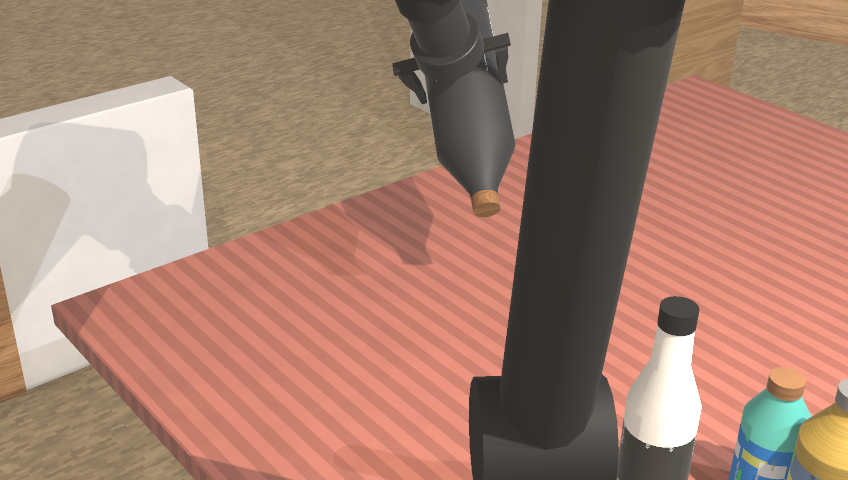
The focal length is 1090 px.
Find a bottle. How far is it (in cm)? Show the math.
Pixel: (474, 123)
Opposite edges: (462, 77), (489, 216)
Size in the image = √((489 − 462)² + (216 − 77)²) = 142 px
True size ≈ 15.8 cm
Depth = focal length × true size / size in the image = 1090 × 15.8 / 142 = 121.3 cm
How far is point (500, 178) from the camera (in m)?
1.180
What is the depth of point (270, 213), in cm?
283.8
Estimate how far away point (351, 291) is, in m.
1.270
